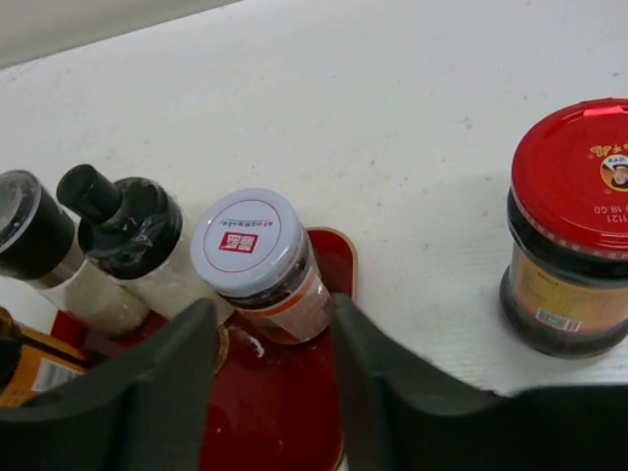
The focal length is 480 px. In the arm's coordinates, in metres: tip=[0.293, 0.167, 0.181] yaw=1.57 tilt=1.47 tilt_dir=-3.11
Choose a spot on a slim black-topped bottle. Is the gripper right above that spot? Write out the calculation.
Slim black-topped bottle: pixel (133, 228)
Spot straight below the gripper: (377, 424)
Gap right in the image: about -0.097 m
Gap up in the image: about 0.084 m
Image right, in the arm's axes = (cos(yaw), sin(yaw)) = (cos(1.57), sin(1.57)) = (0.001, 1.000)
Image up, in the arm's axes = (-sin(yaw), cos(yaw)) = (-1.000, 0.001)
Move = gap right * image right + gap up * image up = -0.097 * (0.001, 1.000) + 0.084 * (-1.000, 0.001) = (-0.084, -0.097) m
Goal = tip + move = (0.293, 0.167) + (-0.084, -0.097) = (0.209, 0.070) m
Distance to move = sqrt((-0.084)^2 + (-0.097)^2) = 0.128 m
Lined up (within 0.02 m)? 0.128 >= 0.02, so no
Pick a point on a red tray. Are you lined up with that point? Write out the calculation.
Red tray: pixel (274, 431)
Spot straight below the gripper: (377, 424)
Gap right in the image: about -0.063 m
Gap up in the image: about 0.001 m
Image right, in the arm's axes = (cos(yaw), sin(yaw)) = (cos(1.57), sin(1.57)) = (0.001, 1.000)
Image up, in the arm's axes = (-sin(yaw), cos(yaw)) = (-1.000, 0.001)
Move = gap right * image right + gap up * image up = -0.063 * (0.001, 1.000) + 0.001 * (-1.000, 0.001) = (-0.001, -0.063) m
Goal = tip + move = (0.293, 0.167) + (-0.001, -0.063) = (0.292, 0.104) m
Distance to move = sqrt((-0.001)^2 + (-0.063)^2) = 0.063 m
Lined up (within 0.02 m)? 0.063 >= 0.02, so no
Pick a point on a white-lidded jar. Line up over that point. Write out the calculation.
White-lidded jar: pixel (252, 252)
Spot straight below the gripper: (377, 424)
Gap right in the image: about -0.036 m
Gap up in the image: about 0.066 m
Image right, in the arm's axes = (cos(yaw), sin(yaw)) = (cos(1.57), sin(1.57)) = (0.001, 1.000)
Image up, in the arm's axes = (-sin(yaw), cos(yaw)) = (-1.000, 0.001)
Move = gap right * image right + gap up * image up = -0.036 * (0.001, 1.000) + 0.066 * (-1.000, 0.001) = (-0.066, -0.036) m
Goal = tip + move = (0.293, 0.167) + (-0.066, -0.036) = (0.227, 0.131) m
Distance to move = sqrt((-0.066)^2 + (-0.036)^2) = 0.075 m
Already lined up (within 0.02 m)? 0.075 >= 0.02, so no
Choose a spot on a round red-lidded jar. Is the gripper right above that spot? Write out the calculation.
Round red-lidded jar: pixel (592, 191)
Spot straight below the gripper: (377, 424)
Gap right in the image: about 0.108 m
Gap up in the image: about 0.039 m
Image right, in the arm's axes = (cos(yaw), sin(yaw)) = (cos(1.57), sin(1.57)) = (0.001, 1.000)
Image up, in the arm's axes = (-sin(yaw), cos(yaw)) = (-1.000, 0.001)
Move = gap right * image right + gap up * image up = 0.108 * (0.001, 1.000) + 0.039 * (-1.000, 0.001) = (-0.039, 0.108) m
Goal = tip + move = (0.293, 0.167) + (-0.039, 0.108) = (0.254, 0.275) m
Distance to move = sqrt((-0.039)^2 + 0.108^2) = 0.115 m
Lined up (within 0.02 m)? 0.115 >= 0.02, so no
